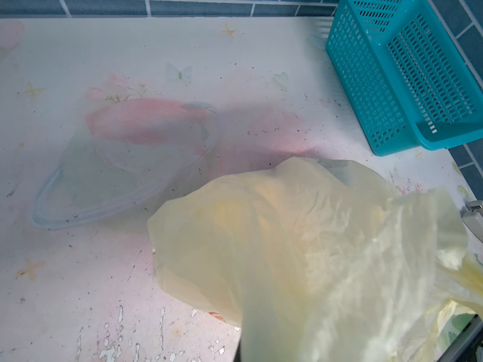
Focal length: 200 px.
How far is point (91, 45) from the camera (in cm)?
31.4
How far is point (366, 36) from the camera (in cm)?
37.0
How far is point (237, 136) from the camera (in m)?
0.349
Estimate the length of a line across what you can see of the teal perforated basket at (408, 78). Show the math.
True size ≈ 27.1 cm
Opposite edges: (348, 97), (456, 48)
Apparent size = √((456 - 348)² + (97 - 48)²) = 119 px
